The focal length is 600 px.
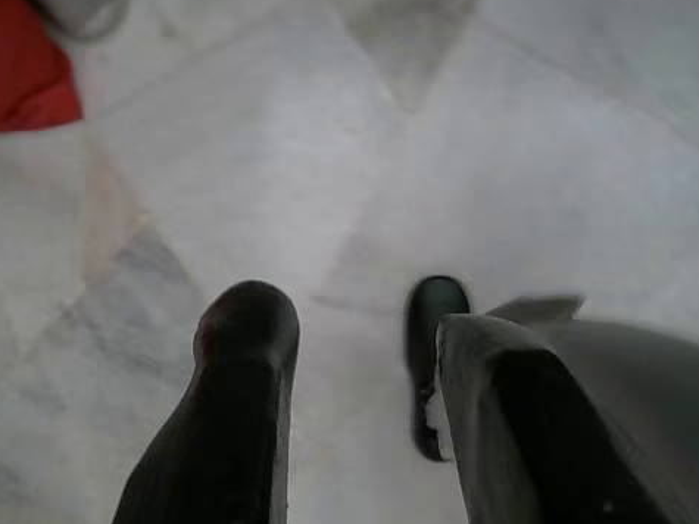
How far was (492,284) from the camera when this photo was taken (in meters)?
0.629

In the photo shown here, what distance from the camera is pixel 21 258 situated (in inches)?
26.40

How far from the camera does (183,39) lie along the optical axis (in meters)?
0.646

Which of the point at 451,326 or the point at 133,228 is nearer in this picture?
the point at 451,326

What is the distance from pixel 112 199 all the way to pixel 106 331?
0.149 metres

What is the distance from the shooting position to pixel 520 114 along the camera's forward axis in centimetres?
62.1

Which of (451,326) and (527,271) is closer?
(451,326)

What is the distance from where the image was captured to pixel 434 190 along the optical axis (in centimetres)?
63.0

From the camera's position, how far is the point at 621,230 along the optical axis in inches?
24.34

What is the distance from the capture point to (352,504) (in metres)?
0.653

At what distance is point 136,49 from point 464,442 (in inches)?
26.30

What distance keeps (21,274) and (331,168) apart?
1.229 feet

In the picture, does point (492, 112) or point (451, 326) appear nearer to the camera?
point (451, 326)

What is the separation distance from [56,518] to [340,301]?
0.428 metres

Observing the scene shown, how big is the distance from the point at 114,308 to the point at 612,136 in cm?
55.8

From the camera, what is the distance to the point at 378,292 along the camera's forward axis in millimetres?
639

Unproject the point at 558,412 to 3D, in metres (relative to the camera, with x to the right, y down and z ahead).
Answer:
(0.023, 0.017, 0.066)

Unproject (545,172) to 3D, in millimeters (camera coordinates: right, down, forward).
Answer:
(197, -89, 622)

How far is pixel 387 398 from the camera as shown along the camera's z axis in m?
0.639

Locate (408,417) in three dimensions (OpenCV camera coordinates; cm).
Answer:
(6.2, 16.7, 64.1)

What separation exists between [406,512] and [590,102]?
1.529ft
